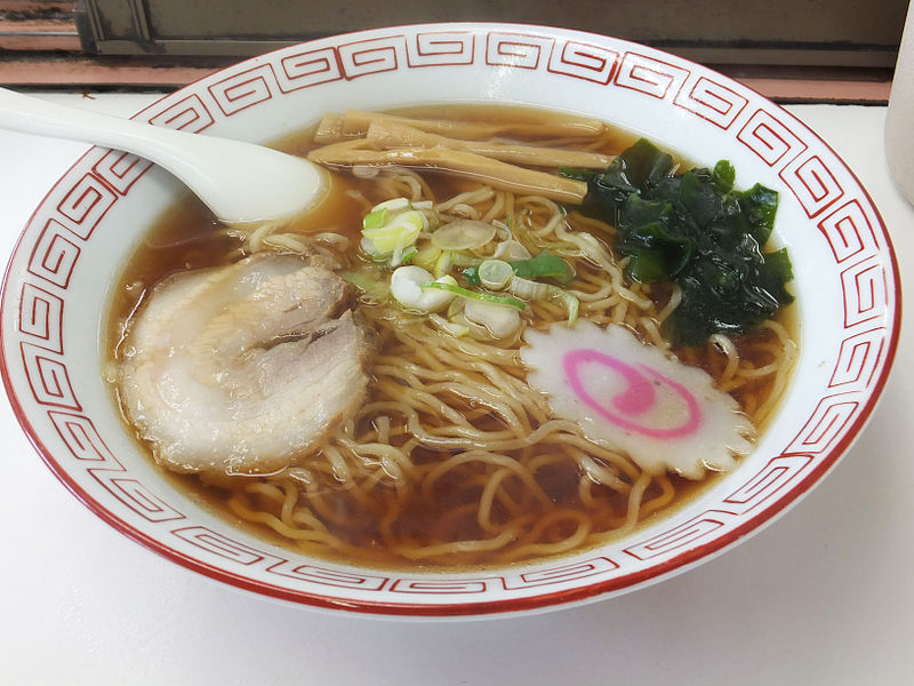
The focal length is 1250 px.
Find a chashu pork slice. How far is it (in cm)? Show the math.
Pixel: (242, 365)
Edge pixels: (126, 411), (354, 321)
Size in pixels = √((354 − 126)² + (411 − 321)²) = 245 px
Actual size ≈ 5.8 cm
Depth = focal length × actual size / size in pixels = 1250 × 5.8 / 245 = 29.6 cm
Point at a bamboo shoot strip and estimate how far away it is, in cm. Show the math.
Pixel: (454, 166)
Edge pixels: (312, 150), (586, 189)
Size in pixels = √((586 − 312)² + (189 − 150)²) = 277 px
Actual size ≈ 7.8 cm
Depth = focal length × actual size / size in pixels = 1250 × 7.8 / 277 = 35.2 cm
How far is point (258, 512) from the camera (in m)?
0.273
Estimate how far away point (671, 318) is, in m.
0.314
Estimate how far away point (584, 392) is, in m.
0.299
